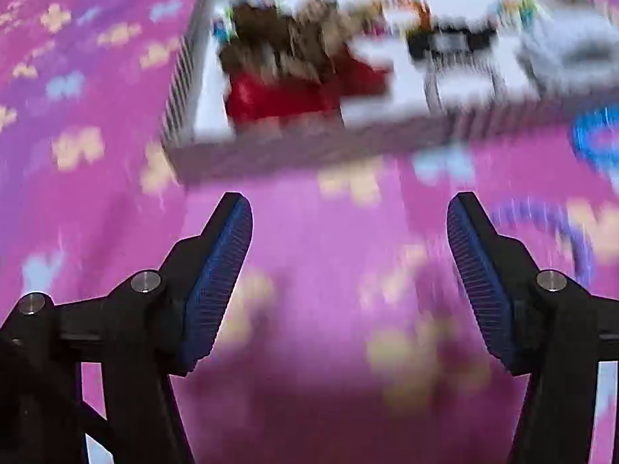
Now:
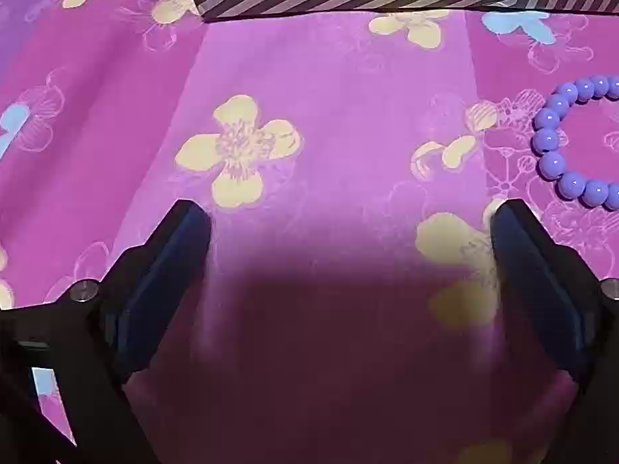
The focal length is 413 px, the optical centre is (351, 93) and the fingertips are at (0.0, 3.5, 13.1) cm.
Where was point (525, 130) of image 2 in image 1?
[447, 258]
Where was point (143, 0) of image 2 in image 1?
[130, 170]
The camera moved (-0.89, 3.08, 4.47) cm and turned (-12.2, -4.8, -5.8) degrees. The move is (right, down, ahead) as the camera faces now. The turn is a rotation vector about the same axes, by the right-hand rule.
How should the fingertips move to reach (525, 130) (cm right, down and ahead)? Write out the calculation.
Same point in image 1: (447, 258)
Lens distortion: large, but it has little effect on this depth
With the camera's turn undone = (447, 258) rotated by (12.2, 4.8, 5.8) degrees = (465, 175)
Disparity in x = 465 - 525 = -60 px
Pixels from centre = 465 - 351 = 114 px
Depth = (focal length * move right - pixels from centre * move ahead) / disparity = (413 * (-0.89) - 114 * 4.47) / (-60) = (-367.57 - 509.58) / (-60) = -877.15 / (-60) = 14.6 cm
Right of the camera ~ 6.6 cm
Down from the camera ~ 1.4 cm
Offset = (right, down, depth) - fingertips = (6.6, 1.4, 14.6) - (0.0, 3.5, 13.1) = (6.6, -2.1, 1.5) cm
Between the fingers? no
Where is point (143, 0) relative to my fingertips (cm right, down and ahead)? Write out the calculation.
Same point in image 1: (130, 170)
Lens distortion: too large to triangulate
Estimated depth ~ 17.6 cm
Right of the camera ~ -9.9 cm
Down from the camera ~ -4.5 cm
Offset = (right, down, depth) - fingertips = (-9.9, -4.5, 17.6) - (0.0, 3.5, 13.1) = (-9.9, -8.0, 4.5) cm
Between the fingers? no
